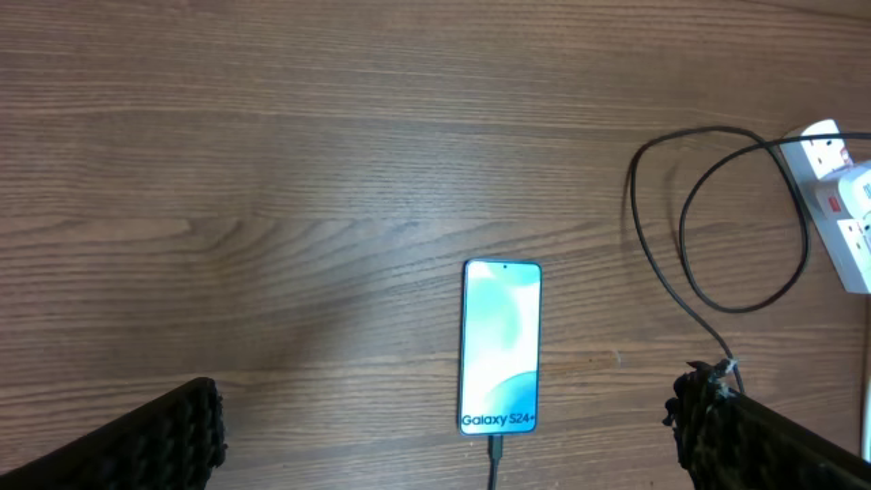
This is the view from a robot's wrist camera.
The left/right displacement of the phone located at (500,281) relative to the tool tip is 5.8 centimeters right.
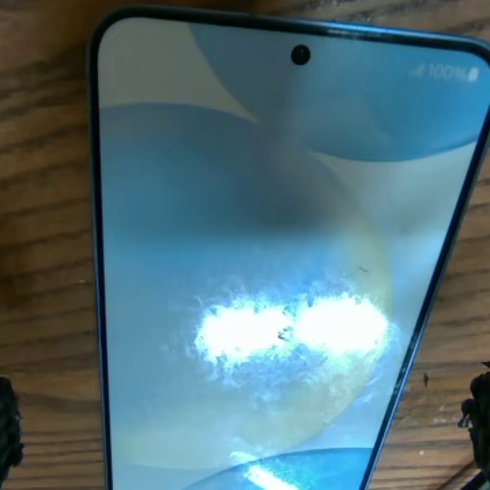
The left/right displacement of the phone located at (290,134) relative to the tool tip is 1.2 centimeters right.
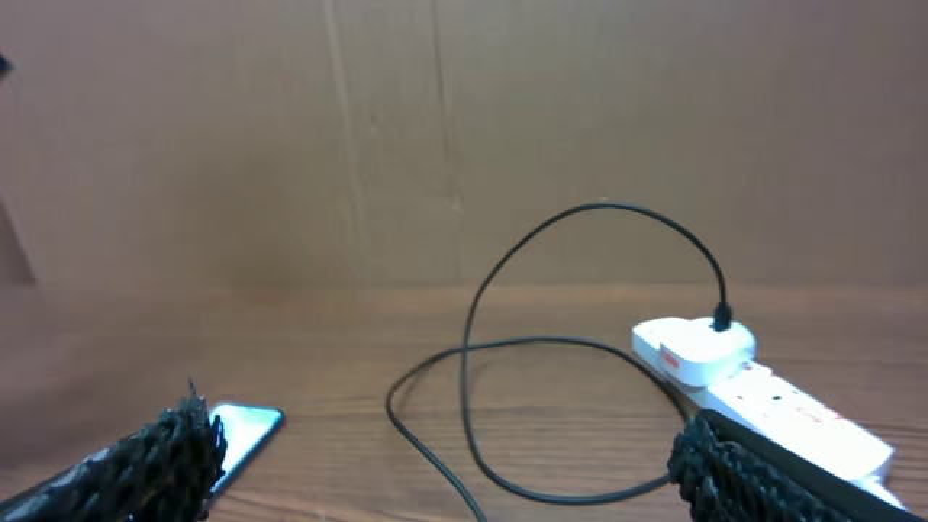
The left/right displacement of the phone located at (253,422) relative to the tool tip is 18.4 centimeters left.
